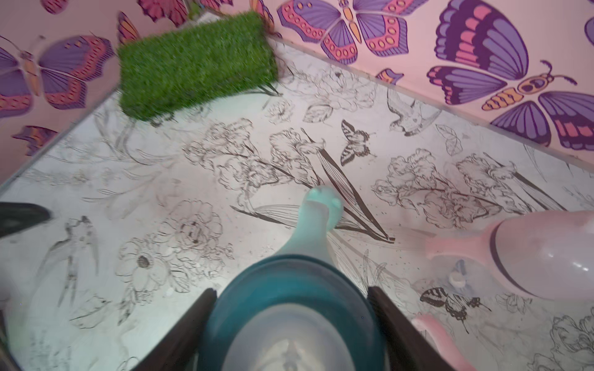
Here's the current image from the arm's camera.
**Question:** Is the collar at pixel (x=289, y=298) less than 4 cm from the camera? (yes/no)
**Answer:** No.

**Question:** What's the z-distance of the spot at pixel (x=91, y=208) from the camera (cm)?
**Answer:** Approximately 38 cm.

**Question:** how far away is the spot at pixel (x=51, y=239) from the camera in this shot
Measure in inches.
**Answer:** Approximately 14 in.

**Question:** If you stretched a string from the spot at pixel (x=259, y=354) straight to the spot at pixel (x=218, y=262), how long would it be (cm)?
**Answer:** Approximately 30 cm.

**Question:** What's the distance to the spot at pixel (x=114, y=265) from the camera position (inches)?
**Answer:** Approximately 13 in.

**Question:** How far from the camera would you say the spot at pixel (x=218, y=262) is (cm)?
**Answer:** Approximately 33 cm.

